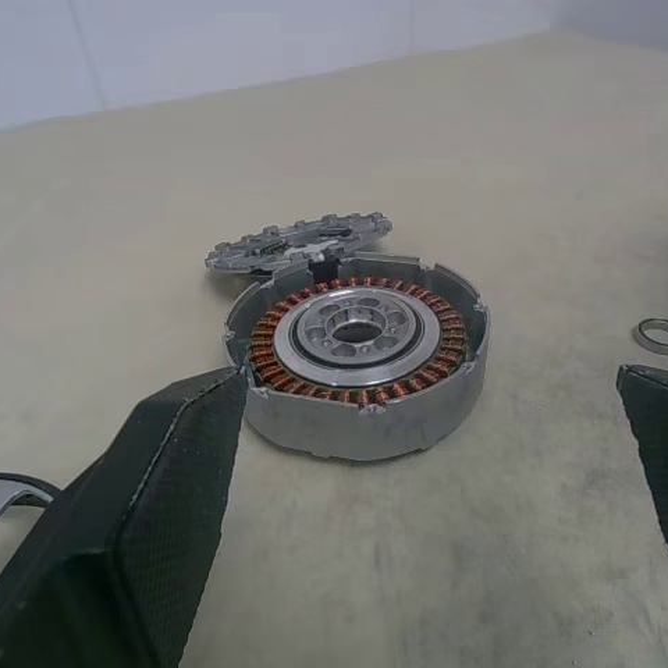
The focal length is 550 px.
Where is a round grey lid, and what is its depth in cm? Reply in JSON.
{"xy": [330, 237], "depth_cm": 25.6}
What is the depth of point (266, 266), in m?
0.23
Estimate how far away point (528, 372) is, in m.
0.21
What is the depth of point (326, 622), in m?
0.13
